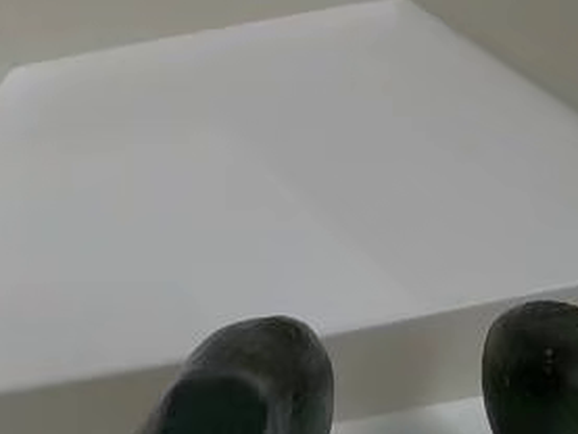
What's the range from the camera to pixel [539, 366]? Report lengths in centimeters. 8.1 cm
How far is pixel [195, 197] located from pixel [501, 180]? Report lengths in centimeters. 6.1 cm
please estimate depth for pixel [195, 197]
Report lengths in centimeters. 17.5 cm
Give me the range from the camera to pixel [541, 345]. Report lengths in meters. 0.084 m
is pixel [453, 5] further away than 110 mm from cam yes
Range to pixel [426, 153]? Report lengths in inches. 6.7 in
